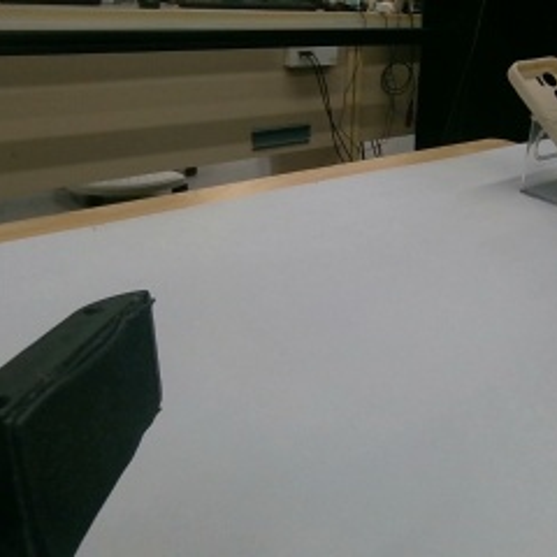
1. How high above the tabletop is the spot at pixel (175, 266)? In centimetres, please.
0.0 cm
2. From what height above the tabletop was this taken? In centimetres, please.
16.0 cm
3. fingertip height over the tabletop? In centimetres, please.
9.9 cm
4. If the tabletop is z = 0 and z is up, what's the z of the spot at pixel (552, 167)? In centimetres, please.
3.2 cm
